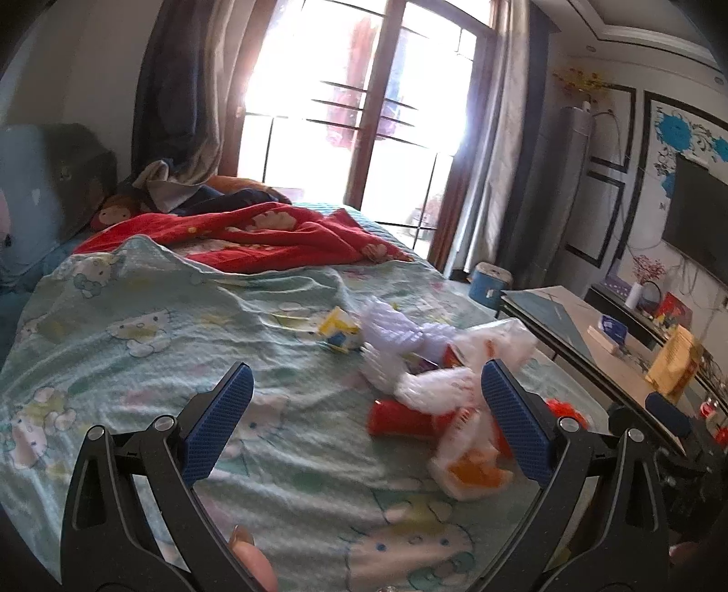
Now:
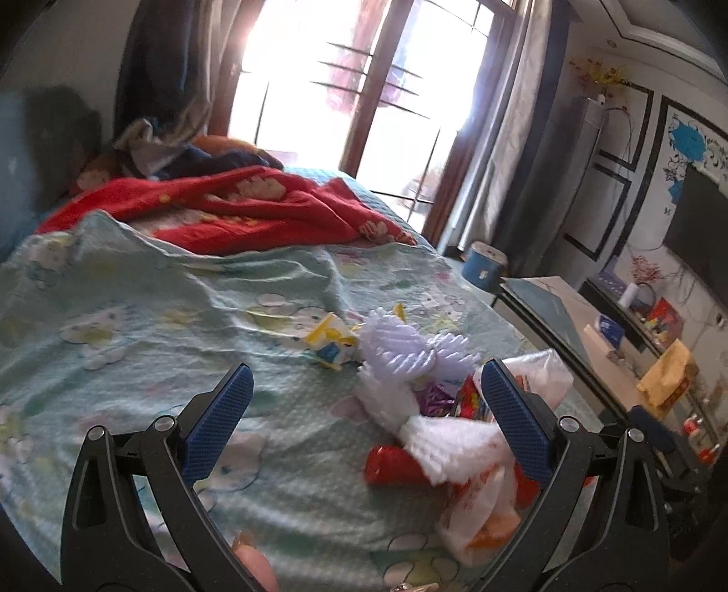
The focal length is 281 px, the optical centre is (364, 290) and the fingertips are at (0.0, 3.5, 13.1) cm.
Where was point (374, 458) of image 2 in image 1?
[373, 410]
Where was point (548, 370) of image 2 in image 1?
[512, 333]
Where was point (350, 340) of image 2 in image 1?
[354, 330]
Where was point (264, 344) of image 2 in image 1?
[285, 336]
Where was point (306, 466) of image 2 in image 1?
[320, 420]
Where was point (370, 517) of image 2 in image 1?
[372, 461]
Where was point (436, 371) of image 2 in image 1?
[426, 351]
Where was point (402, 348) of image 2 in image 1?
[394, 328]
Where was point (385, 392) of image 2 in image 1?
[382, 362]
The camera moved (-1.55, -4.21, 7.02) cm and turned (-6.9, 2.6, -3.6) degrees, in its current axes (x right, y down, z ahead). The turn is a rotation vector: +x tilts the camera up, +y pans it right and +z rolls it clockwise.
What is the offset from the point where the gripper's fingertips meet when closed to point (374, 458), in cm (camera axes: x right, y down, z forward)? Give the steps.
In image 1: (373, 410)
Lens distortion: too large to triangulate
Depth ≈ 17.4 cm
Right of the camera ≈ 0.7 cm
Down from the camera ≈ 12.0 cm
Offset = (right, down, depth) - fingertips = (0.7, 12.0, 17.4) - (0.0, 3.5, 13.1) = (0.7, 8.5, 4.3) cm
Between the fingers? no
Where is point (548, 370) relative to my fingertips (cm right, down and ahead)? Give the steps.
In image 1: (512, 333)
Lens distortion: too large to triangulate
Depth ≈ 17.1 cm
Right of the camera ≈ 13.9 cm
Down from the camera ≈ 6.0 cm
Offset = (right, down, depth) - fingertips = (13.9, 6.0, 17.1) - (0.0, 3.5, 13.1) = (13.9, 2.5, 4.0) cm
Between the fingers? no
